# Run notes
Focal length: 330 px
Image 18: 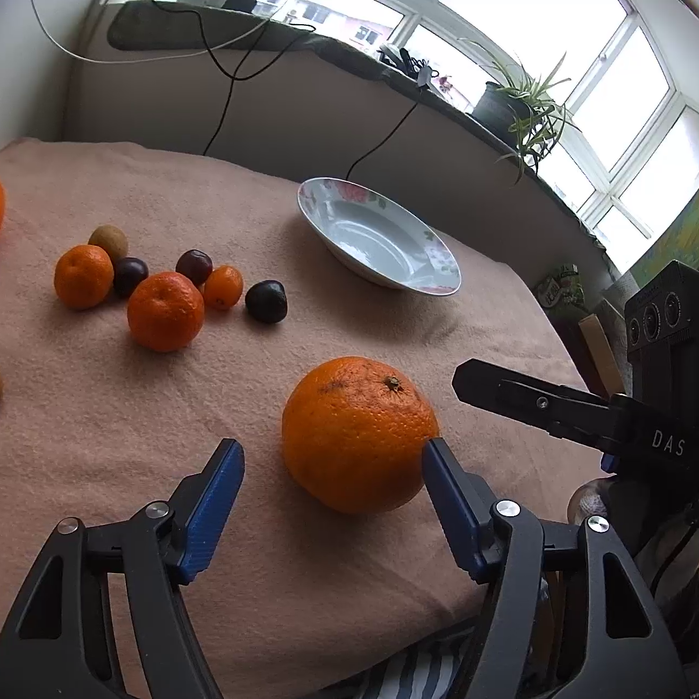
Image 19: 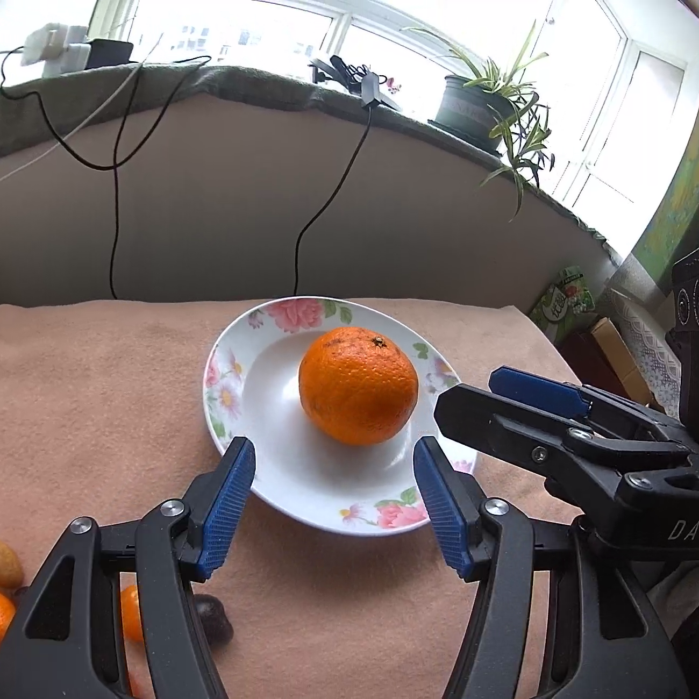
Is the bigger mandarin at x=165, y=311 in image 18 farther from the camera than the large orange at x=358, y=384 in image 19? no
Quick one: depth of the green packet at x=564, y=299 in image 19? 68.6 centimeters
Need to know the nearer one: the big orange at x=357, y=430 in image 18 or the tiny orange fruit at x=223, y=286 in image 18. the big orange
